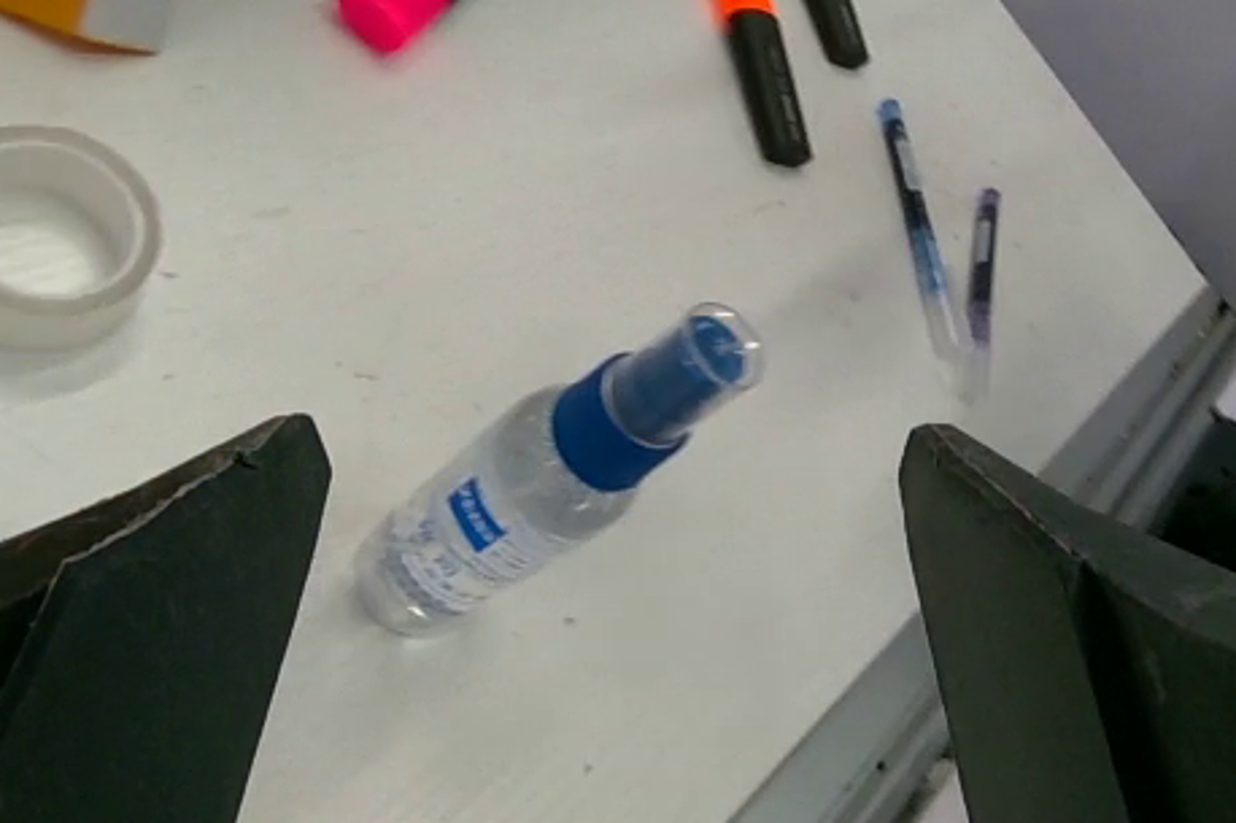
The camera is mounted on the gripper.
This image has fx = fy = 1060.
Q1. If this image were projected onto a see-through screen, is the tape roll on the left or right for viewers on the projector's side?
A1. left

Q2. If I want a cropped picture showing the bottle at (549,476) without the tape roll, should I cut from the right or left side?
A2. left

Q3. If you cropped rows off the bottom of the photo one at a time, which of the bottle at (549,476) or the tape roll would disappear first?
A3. the bottle

